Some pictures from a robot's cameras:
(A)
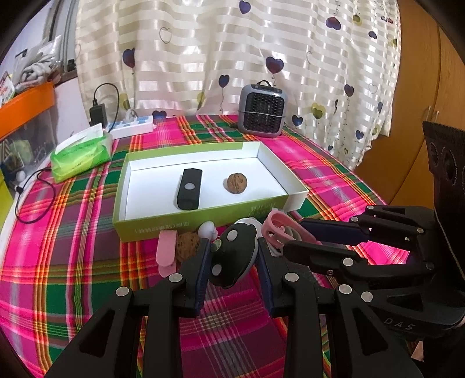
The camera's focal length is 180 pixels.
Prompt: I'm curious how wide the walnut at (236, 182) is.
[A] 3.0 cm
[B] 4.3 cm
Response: A

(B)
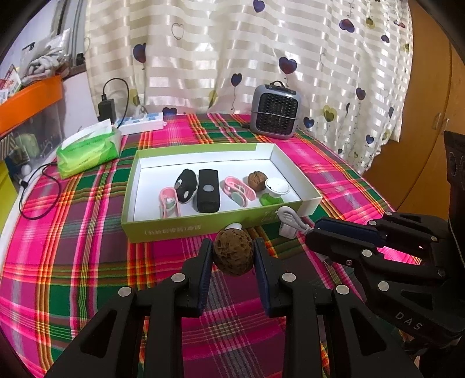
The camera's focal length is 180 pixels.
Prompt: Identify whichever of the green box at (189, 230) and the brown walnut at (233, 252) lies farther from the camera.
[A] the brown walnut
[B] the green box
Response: B

